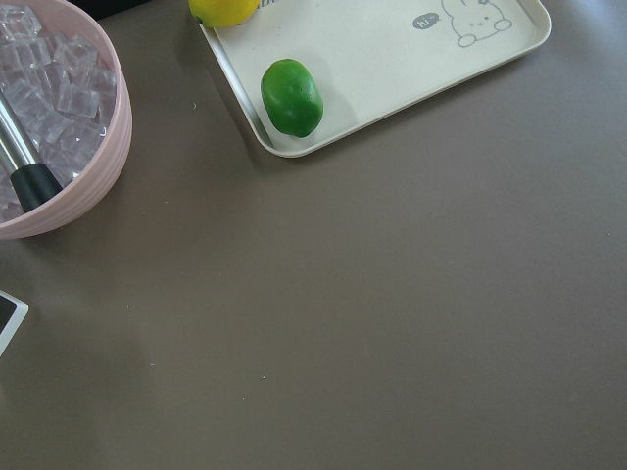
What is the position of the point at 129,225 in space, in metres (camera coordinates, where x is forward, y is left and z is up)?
(0.395, 0.160, 0.010)

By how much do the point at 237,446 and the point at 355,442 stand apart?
90mm

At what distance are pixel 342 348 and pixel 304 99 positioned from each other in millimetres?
206

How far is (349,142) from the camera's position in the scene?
415mm

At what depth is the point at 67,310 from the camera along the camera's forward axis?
37.6cm

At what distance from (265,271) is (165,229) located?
0.095 meters

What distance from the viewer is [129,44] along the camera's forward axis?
17.53 inches

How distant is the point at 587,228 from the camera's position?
391 millimetres

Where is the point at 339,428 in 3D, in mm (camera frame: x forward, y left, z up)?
(350, -20, -147)

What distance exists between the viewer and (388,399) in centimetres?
35.5

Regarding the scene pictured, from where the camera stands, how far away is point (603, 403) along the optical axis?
353mm

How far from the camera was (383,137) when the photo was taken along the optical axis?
1.365ft

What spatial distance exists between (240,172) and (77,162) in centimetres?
12.9

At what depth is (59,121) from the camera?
0.358m

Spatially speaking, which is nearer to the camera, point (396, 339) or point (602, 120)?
point (396, 339)

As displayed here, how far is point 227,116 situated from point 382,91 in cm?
14.6

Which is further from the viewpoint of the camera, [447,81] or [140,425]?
[447,81]

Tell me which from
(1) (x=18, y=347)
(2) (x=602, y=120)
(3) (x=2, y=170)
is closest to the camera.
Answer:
(3) (x=2, y=170)

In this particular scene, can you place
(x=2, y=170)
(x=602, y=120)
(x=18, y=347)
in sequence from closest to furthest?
(x=2, y=170) → (x=18, y=347) → (x=602, y=120)

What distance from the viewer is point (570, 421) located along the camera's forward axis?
0.349 m

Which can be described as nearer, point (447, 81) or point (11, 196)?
point (11, 196)

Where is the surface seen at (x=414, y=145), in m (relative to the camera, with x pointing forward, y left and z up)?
(0.413, -0.091, 0.084)

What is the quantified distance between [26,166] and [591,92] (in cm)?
48.1
